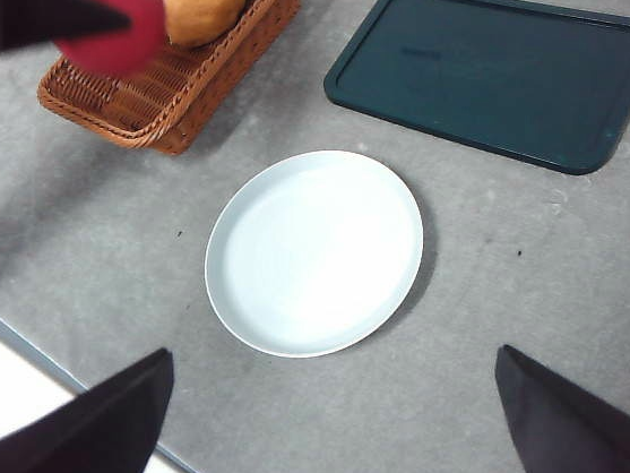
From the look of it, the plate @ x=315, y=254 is 42.7 centimetres from the camera.
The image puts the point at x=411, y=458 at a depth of 33.9 centimetres.
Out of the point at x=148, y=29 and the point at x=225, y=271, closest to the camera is the point at x=148, y=29.
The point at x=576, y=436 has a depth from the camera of 8.7 centimetres.
